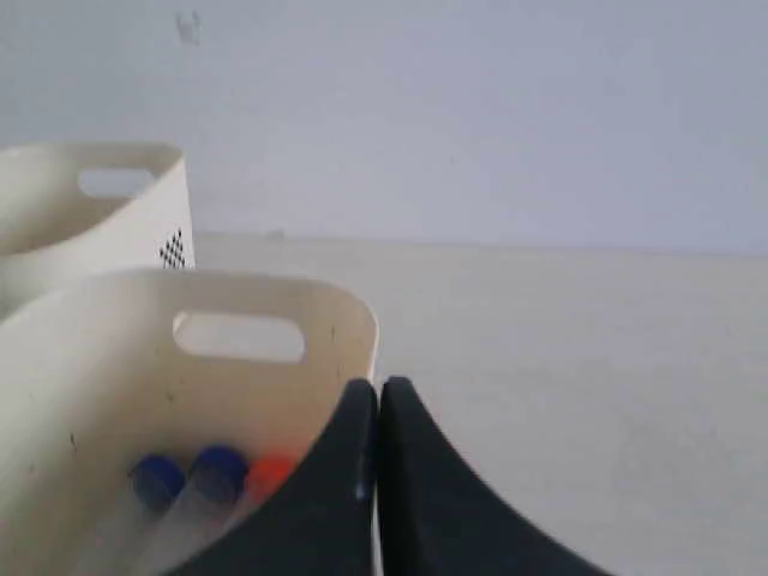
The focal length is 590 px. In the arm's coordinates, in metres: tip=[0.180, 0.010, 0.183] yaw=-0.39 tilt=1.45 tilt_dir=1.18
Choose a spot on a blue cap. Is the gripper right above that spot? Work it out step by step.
Blue cap: at (159, 479)
Where the gripper would land: below the picture
Offset right in the picture ~ -0.141 m
Offset up in the picture ~ 0.171 m
Picture right, in the arm's axes = (cos(yaw), sin(yaw)) = (cos(-0.39), sin(-0.39)) = (0.925, -0.380)
Picture up, in the arm's axes = (-sin(yaw), cos(yaw)) = (0.380, 0.925)
Move = offset right * picture right + offset up * picture up = -0.141 * (0.925, -0.380) + 0.171 * (0.380, 0.925) = (-0.065, 0.212) m
Target = tip + move = (0.180, 0.010) + (-0.065, 0.212) = (0.115, 0.222) m
Length of the move = sqrt((-0.065)**2 + 0.212**2) = 0.222 m
Lined up (within 0.02 m)? 0.222 >= 0.02, so no
